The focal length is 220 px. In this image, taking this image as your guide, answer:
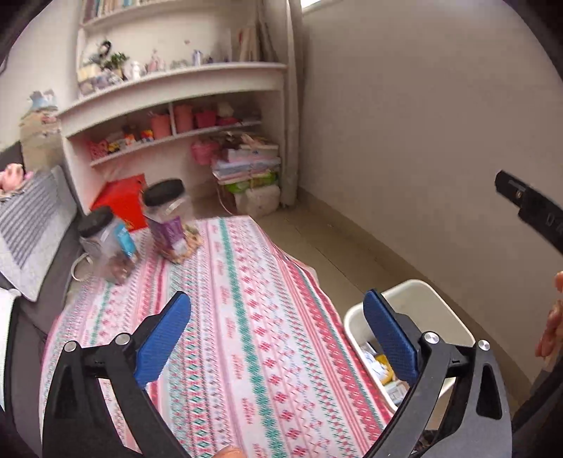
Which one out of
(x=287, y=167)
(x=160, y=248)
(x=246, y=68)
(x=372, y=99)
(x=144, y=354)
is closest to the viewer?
(x=144, y=354)

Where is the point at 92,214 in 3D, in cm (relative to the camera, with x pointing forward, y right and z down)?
(34.3, -40.5, -4.0)

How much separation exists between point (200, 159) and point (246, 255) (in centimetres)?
83.2

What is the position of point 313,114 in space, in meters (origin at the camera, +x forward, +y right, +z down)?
(0.902, 0.171, -0.557)

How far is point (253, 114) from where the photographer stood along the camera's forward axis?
1.077 metres

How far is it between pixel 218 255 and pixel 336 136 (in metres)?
0.696

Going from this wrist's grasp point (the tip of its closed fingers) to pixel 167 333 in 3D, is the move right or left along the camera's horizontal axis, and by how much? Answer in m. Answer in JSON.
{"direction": "left", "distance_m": 0.048}

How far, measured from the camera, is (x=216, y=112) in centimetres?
98.9

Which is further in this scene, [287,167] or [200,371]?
[287,167]

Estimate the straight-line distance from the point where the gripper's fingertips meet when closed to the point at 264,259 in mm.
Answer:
324

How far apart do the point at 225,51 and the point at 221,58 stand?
6.7 cm

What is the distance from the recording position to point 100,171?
2.858 ft

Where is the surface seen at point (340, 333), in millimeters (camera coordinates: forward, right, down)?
(313, 102, 162)

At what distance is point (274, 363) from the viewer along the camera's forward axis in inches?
10.88

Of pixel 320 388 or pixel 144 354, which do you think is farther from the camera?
pixel 320 388

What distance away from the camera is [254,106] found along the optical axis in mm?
1073

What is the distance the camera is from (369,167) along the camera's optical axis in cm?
73.3

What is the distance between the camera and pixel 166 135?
930mm

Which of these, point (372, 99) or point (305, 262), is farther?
point (305, 262)

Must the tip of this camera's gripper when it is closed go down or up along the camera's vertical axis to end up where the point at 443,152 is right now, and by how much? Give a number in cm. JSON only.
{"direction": "up", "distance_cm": 26.4}

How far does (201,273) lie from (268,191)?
69.7 centimetres

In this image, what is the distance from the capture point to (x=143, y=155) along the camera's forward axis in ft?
3.325

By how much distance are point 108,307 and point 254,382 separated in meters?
0.344

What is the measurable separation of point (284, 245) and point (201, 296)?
0.574 m

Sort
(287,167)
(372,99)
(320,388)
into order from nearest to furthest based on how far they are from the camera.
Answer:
(320,388) < (372,99) < (287,167)

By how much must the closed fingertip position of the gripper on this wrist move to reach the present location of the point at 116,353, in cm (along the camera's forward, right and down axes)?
(-7.7, -5.8, 0.9)

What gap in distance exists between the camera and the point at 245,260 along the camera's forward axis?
1.477 feet
